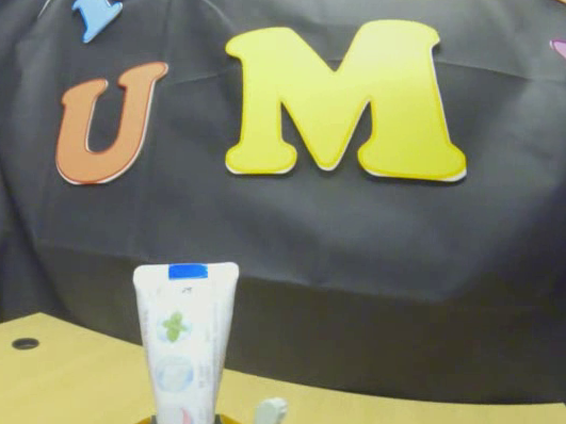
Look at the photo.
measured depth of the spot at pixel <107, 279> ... 21.7 in
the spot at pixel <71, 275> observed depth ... 22.2 in
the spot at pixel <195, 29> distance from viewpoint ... 23.3 in
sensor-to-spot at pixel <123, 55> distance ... 24.7 in
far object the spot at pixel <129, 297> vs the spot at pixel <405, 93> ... The spot at pixel <129, 297>
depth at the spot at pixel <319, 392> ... 16.8 in
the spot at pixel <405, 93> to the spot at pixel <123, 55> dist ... 22.4 in
